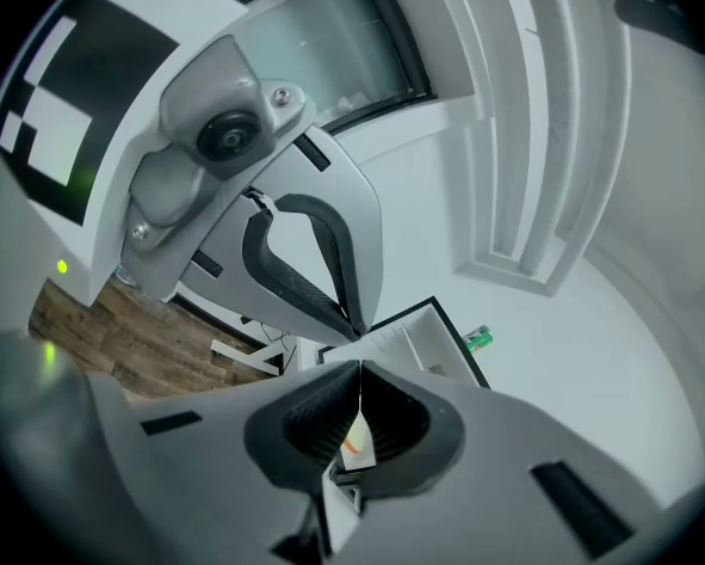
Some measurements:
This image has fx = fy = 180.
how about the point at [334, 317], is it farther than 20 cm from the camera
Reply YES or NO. NO
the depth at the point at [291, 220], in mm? about 657 mm
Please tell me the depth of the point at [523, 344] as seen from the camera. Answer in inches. about 28.3 in
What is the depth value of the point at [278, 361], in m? about 1.274 m
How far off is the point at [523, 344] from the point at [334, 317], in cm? about 115.8 cm
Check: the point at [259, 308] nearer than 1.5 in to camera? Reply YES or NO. NO
